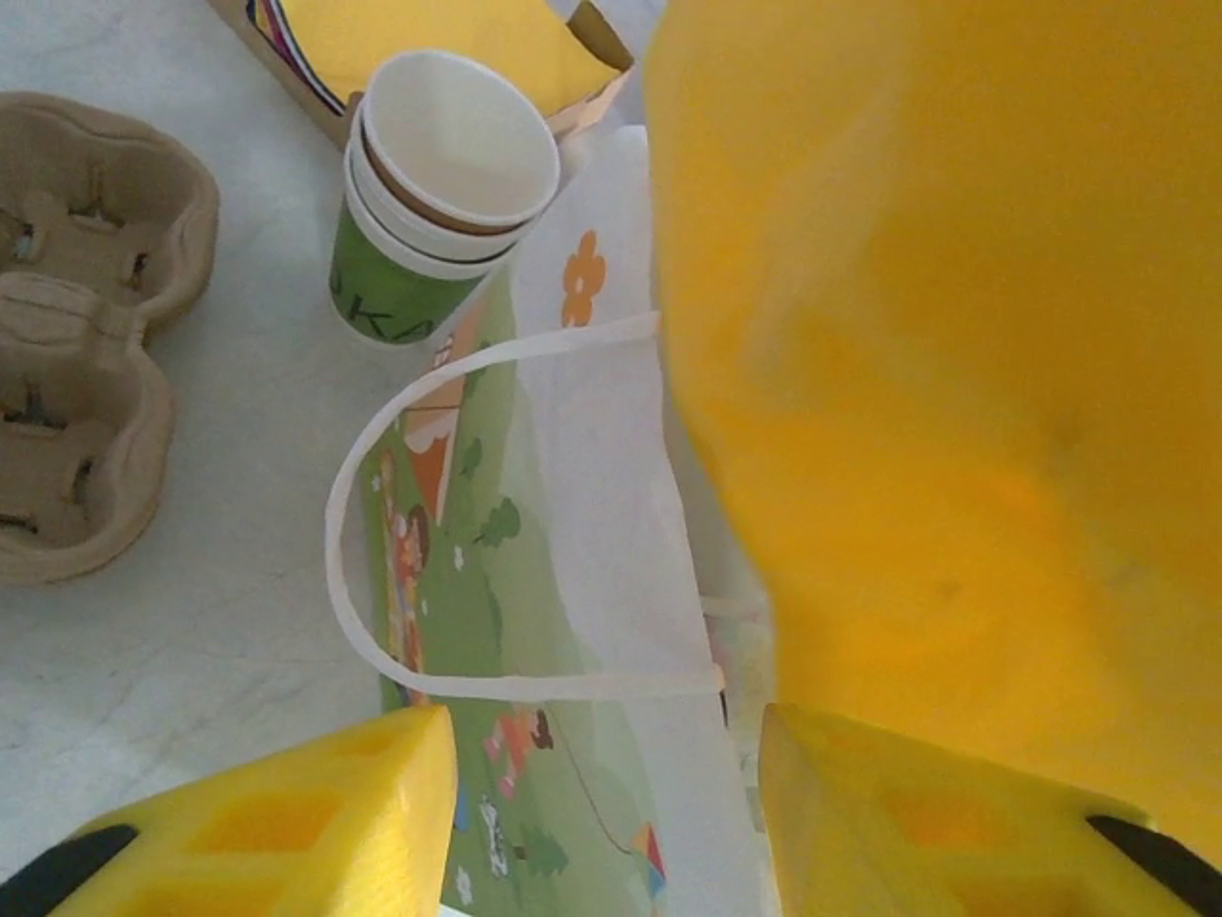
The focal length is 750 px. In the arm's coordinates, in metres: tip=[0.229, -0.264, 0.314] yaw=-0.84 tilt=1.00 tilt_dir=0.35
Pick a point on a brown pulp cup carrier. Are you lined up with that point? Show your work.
Brown pulp cup carrier: at (77, 346)
Where the gripper would land if lowered straight down: (257, 796)
Gap right in the picture ≈ -0.105 m
Gap up in the picture ≈ 0.163 m
Picture right, in the arm's axes = (cos(yaw), sin(yaw)) = (cos(-0.84), sin(-0.84)) = (0.667, -0.745)
Picture up, in the arm's axes = (-sin(yaw), cos(yaw)) = (0.745, 0.667)
Move = gap right × picture right + gap up × picture up = -0.105 × (0.667, -0.745) + 0.163 × (0.745, 0.667) = (0.051, 0.187) m
Goal = tip + move = (0.229, -0.264) + (0.051, 0.187) = (0.280, -0.077) m
Distance to move = √(0.051² + 0.187²) = 0.194 m
Lined up (within 0.02 m)? 0.194 ≥ 0.02, so no
